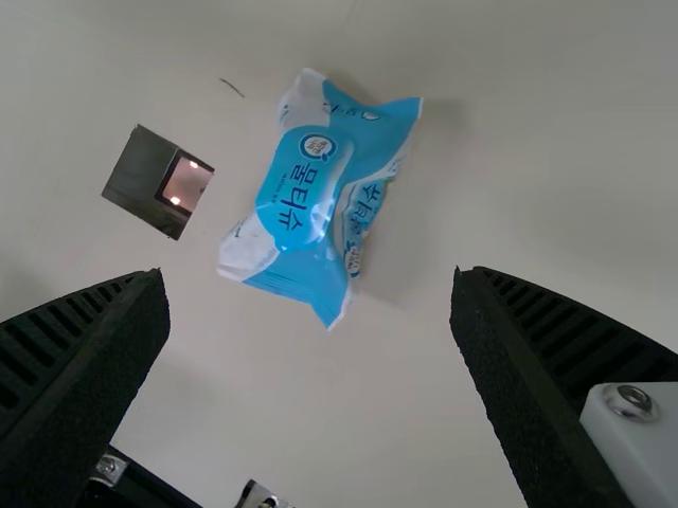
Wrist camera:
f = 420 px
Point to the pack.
(308,195)
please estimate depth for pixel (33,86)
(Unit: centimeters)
31.4
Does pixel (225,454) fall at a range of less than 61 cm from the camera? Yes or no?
yes
